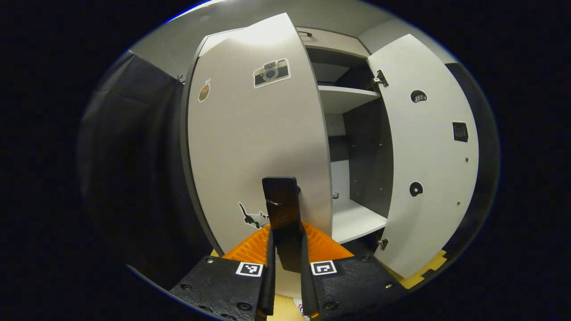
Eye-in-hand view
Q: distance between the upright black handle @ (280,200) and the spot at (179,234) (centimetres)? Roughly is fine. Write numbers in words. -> Eighty-three centimetres
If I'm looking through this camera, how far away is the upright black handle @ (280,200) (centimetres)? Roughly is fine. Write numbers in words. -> Ten centimetres
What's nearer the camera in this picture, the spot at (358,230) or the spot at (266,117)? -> The spot at (266,117)
